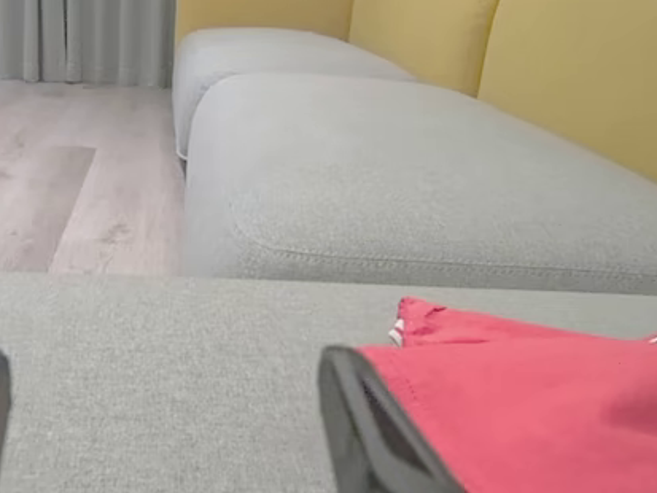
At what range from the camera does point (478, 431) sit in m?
0.269

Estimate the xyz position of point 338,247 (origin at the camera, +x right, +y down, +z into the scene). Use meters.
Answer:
(0.006, 0.001, 0.692)

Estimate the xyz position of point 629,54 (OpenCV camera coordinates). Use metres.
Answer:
(0.422, -0.273, 1.251)

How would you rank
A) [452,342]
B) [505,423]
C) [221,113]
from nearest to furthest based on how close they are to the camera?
[505,423]
[452,342]
[221,113]

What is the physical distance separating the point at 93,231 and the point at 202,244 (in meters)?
0.922

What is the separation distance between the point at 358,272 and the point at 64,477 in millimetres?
442

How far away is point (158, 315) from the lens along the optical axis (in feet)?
1.349

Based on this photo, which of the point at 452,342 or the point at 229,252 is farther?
the point at 229,252

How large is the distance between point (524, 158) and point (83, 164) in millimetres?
1497

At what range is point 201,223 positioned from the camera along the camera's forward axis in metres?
0.882

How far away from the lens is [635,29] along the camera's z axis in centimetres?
124.6

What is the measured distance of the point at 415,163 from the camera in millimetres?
886

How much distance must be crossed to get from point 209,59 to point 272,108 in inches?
36.11

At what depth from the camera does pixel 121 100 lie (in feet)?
10.609

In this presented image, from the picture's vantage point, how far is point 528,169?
915mm

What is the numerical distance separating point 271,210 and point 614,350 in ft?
1.552

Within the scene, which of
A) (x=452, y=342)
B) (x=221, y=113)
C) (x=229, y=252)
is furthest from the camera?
(x=221, y=113)

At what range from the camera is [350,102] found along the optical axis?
1.245m

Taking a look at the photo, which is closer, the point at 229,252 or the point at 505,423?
the point at 505,423

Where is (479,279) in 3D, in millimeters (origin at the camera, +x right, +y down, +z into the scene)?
(125, 29, 708)

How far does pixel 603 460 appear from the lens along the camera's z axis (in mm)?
246

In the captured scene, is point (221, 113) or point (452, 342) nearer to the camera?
point (452, 342)

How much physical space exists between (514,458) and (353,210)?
0.503 m
